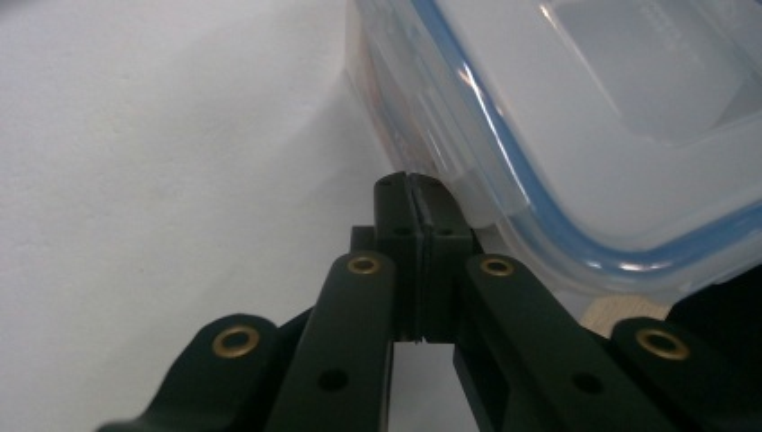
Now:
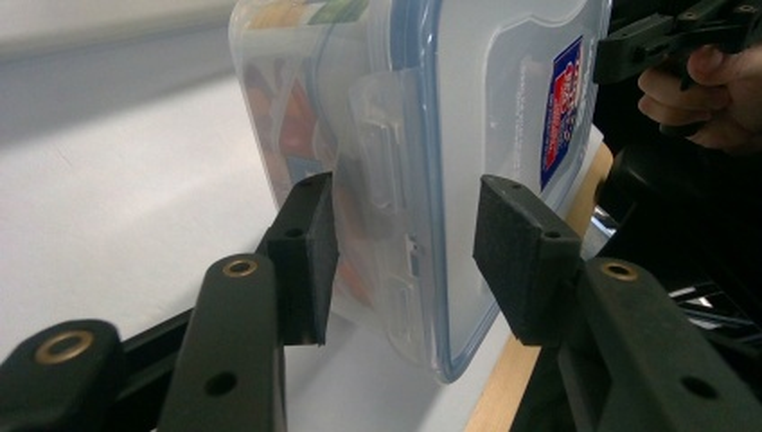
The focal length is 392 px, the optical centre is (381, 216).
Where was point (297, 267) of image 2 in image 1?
on the gripper
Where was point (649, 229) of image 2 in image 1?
out of view
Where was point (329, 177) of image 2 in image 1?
moved
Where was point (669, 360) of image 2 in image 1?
on the gripper
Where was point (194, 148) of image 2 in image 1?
out of view
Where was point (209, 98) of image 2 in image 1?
out of view
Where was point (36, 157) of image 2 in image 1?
out of view
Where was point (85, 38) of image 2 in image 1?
out of view
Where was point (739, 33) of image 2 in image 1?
out of view
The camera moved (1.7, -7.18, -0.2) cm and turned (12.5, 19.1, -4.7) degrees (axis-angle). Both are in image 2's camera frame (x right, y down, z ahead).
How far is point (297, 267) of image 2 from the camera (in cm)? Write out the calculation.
In image 1: it moves with the camera, so can't triangulate
Depth ≈ 8.0 cm
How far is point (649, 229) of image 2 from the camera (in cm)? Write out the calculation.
In image 1: out of view, so can't triangulate
Depth ≈ 39.2 cm
